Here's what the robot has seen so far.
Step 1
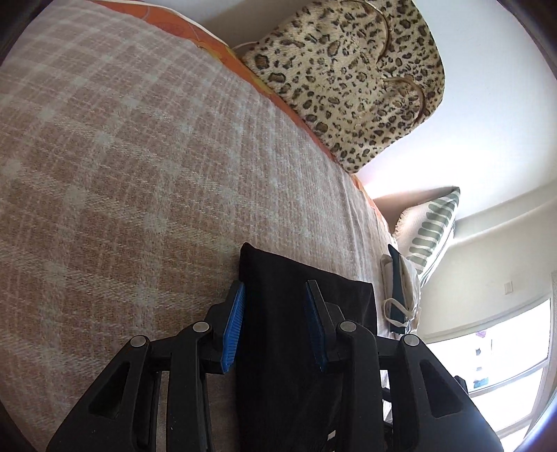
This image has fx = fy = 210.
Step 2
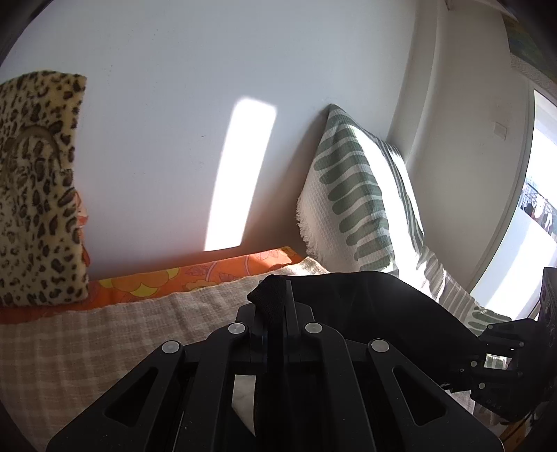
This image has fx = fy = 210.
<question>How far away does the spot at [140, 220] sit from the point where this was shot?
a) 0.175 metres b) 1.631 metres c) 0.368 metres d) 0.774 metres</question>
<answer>c</answer>
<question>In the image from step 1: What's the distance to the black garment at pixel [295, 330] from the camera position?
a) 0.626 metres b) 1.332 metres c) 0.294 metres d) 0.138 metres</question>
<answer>d</answer>
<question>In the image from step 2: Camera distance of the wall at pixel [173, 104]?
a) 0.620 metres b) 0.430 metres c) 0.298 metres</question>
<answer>c</answer>
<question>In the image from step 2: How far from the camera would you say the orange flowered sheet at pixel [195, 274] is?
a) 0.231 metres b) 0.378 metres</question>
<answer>b</answer>
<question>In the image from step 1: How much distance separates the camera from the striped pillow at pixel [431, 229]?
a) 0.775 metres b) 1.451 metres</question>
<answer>a</answer>
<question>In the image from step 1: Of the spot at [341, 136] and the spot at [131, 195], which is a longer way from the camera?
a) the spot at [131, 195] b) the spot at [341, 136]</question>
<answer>b</answer>
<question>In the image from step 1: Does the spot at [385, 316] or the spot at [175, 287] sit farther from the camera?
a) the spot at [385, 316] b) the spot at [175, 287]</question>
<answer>a</answer>
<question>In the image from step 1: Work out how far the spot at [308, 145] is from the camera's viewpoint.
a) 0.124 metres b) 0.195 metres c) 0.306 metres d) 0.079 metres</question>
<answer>c</answer>
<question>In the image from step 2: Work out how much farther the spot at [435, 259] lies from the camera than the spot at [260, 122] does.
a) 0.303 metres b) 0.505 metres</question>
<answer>a</answer>
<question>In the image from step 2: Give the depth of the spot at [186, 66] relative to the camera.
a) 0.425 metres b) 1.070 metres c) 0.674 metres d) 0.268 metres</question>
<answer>d</answer>
